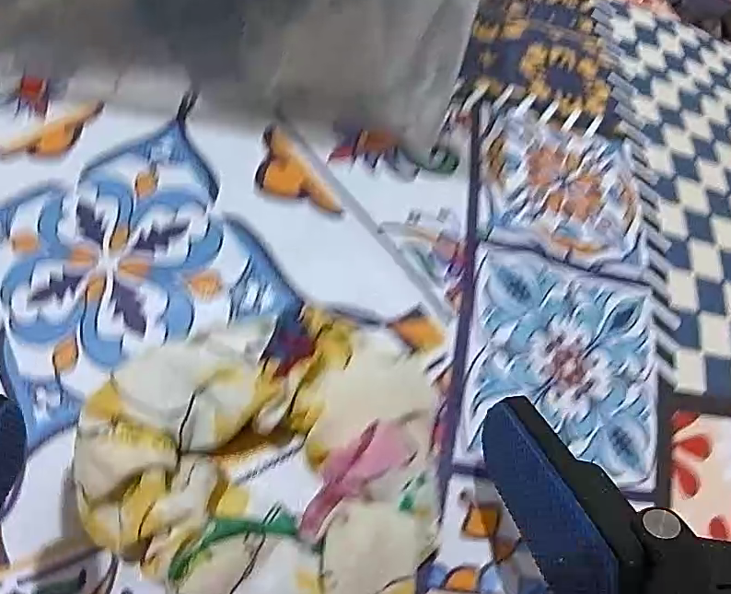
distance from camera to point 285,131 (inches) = 7.5
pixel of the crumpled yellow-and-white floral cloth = 258,495
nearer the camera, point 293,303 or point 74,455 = point 74,455
